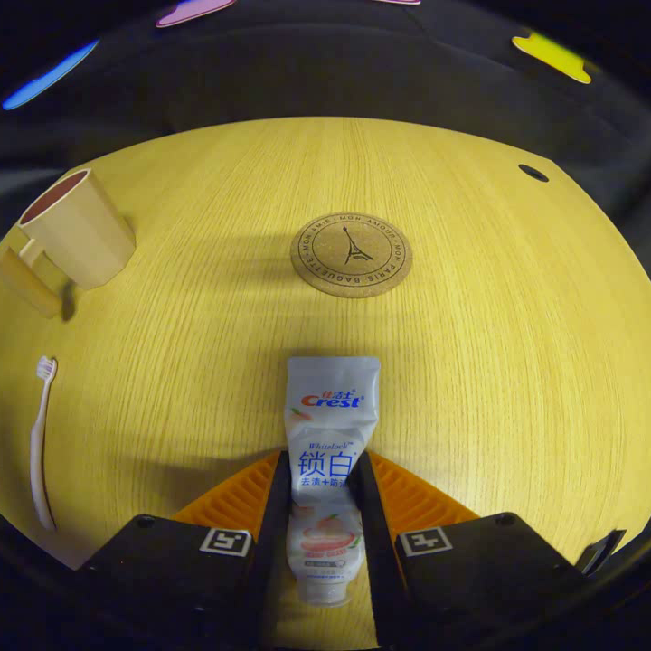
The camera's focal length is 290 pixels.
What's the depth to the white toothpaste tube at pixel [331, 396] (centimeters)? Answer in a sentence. The range from the camera to the white toothpaste tube at pixel [331, 396] is 13 cm.
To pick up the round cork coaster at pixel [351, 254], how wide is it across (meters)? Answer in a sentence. A gripper closing on the round cork coaster at pixel [351, 254] needs an opening of about 0.10 m.
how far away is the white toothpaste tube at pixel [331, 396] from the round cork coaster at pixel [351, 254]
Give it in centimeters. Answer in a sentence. Going straight from the round cork coaster at pixel [351, 254] to the white toothpaste tube at pixel [331, 396] covers 13 cm.
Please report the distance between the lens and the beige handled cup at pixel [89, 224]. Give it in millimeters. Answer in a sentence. The depth of the beige handled cup at pixel [89, 224] is 158 mm.
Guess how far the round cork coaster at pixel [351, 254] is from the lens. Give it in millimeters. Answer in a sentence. Relative to the camera, the round cork coaster at pixel [351, 254] sits at a depth of 217 mm.
